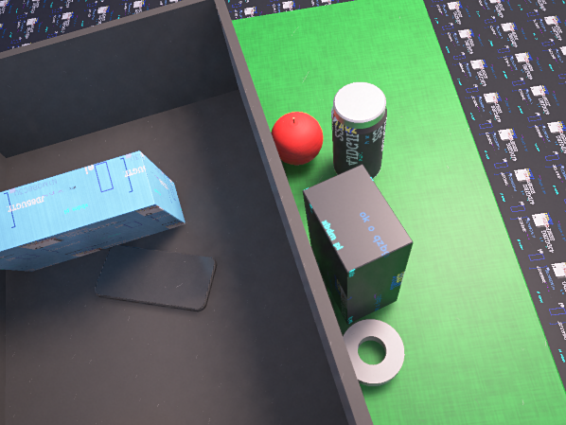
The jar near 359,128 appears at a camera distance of 55.6 cm.
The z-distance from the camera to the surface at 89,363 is 58.2 cm.
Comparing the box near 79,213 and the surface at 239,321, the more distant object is the surface at 239,321.
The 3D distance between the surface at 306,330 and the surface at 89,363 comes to 26.3 cm.
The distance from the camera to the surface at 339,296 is 53.7 cm.
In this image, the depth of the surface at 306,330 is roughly 57.0 cm.
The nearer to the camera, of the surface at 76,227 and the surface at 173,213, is the surface at 76,227.
